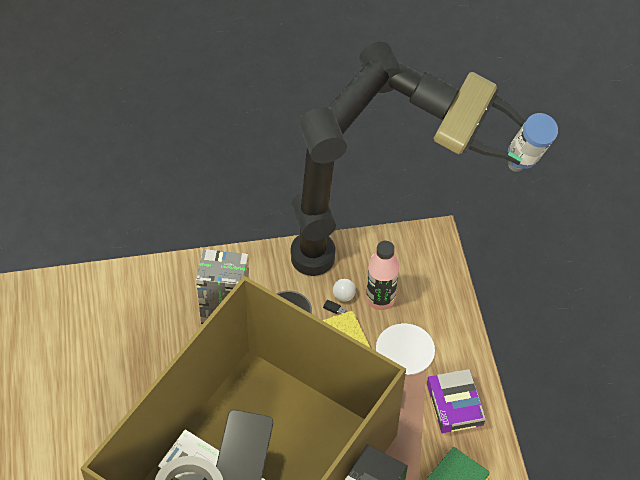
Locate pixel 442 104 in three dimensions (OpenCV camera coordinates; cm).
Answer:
(21.1, -23.3, 221.3)

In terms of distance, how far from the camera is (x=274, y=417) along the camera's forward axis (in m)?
2.12

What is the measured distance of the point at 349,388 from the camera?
2.08 meters

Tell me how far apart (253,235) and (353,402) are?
1270 millimetres

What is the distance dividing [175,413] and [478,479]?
1.608 feet

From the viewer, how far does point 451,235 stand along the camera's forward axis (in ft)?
7.71

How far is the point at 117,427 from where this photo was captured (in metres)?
1.87

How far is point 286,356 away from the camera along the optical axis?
212.8 centimetres

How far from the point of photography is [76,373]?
2.17 metres

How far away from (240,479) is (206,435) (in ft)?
0.52

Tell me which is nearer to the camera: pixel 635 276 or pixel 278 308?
pixel 278 308

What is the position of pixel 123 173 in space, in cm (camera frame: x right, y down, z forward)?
(-52.5, -17.8, 343.4)

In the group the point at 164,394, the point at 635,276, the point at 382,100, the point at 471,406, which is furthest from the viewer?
the point at 382,100

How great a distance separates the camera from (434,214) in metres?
3.37

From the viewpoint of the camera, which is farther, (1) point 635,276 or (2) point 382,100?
(2) point 382,100

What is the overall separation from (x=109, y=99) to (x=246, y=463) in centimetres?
183.0

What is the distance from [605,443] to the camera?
299.1 centimetres

